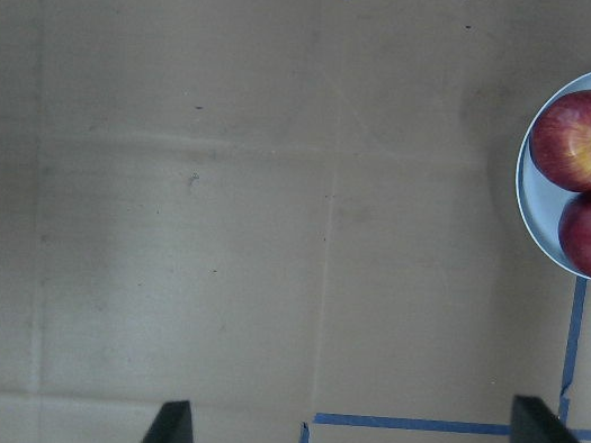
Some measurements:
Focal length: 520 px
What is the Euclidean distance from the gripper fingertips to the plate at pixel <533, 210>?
35.5 cm.
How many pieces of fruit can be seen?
Two pieces of fruit can be seen.
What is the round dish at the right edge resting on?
The brownish-grey flat surface.
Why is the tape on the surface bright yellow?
The tape on the surface is actually blue, not yellow.
